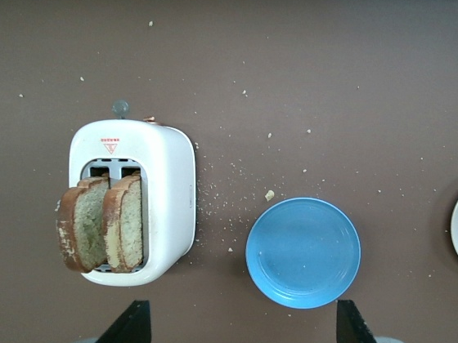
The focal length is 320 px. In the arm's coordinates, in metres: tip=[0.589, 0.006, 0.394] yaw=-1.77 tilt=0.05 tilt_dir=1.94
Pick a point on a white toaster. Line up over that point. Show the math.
White toaster: at (117, 147)
Spot straight below the gripper: (267, 196)
Offset right in the image: about -0.183 m
Offset up in the image: about 0.089 m
Image right, in the arm's axes = (cos(yaw), sin(yaw)) = (cos(-1.77), sin(-1.77)) = (-0.198, -0.980)
Image up, in the arm's axes = (-sin(yaw), cos(yaw)) = (0.980, -0.198)
Move = offset right * image right + offset up * image up = -0.183 * (-0.198, -0.980) + 0.089 * (0.980, -0.198) = (0.123, 0.162) m
Target = tip + move = (0.589, 0.006) + (0.123, 0.162) = (0.712, 0.168) m
Distance to move = sqrt(0.123^2 + 0.162^2) = 0.203 m
Lined up before moving (within 0.02 m)? 0.203 >= 0.02, so no
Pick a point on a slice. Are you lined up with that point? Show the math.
Slice: at (78, 218)
Spot straight below the gripper: (267, 196)
Offset right in the image: about -0.201 m
Offset up in the image: about 0.011 m (measured in the arm's xy plane; from this camera angle, the point appears below the landing spot)
Image right, in the arm's axes = (cos(yaw), sin(yaw)) = (cos(-1.77), sin(-1.77)) = (-0.198, -0.980)
Image up, in the arm's axes = (-sin(yaw), cos(yaw)) = (0.980, -0.198)
Move = offset right * image right + offset up * image up = -0.201 * (-0.198, -0.980) + 0.011 * (0.980, -0.198) = (0.051, 0.195) m
Target = tip + move = (0.589, 0.006) + (0.051, 0.195) = (0.640, 0.201) m
Distance to move = sqrt(0.051^2 + 0.195^2) = 0.202 m
Lined up (within 0.02 m)? 0.202 >= 0.02, so no
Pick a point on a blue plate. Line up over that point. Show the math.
Blue plate: at (303, 253)
Spot straight below the gripper: (267, 196)
Offset right in the image: about 0.060 m
Offset up in the image: about -0.102 m
Image right, in the arm's axes = (cos(yaw), sin(yaw)) = (cos(-1.77), sin(-1.77)) = (-0.198, -0.980)
Image up, in the arm's axes = (-sin(yaw), cos(yaw)) = (0.980, -0.198)
Move = offset right * image right + offset up * image up = 0.060 * (-0.198, -0.980) + (-0.102) * (0.980, -0.198) = (-0.112, -0.039) m
Target = tip + move = (0.589, 0.006) + (-0.112, -0.039) = (0.477, -0.033) m
Distance to move = sqrt((-0.112)^2 + (-0.039)^2) = 0.119 m
Lined up before moving (within 0.02 m)? 0.119 >= 0.02, so no
